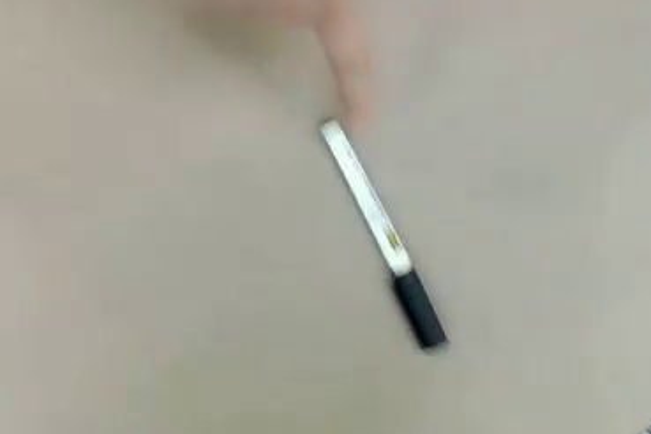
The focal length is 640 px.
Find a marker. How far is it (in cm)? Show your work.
Location: (381, 231)
Edges: (330, 120), (435, 347)
Size in the image = √((435 - 330)² + (347 - 120)²) = 250 px
Physical size ≈ 13.6 cm
Depth = focal length · physical size / size in the image = 640 · 13.6 / 250 = 34.8 cm
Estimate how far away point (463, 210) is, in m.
0.34
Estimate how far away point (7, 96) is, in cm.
33.1
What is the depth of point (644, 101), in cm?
32.9
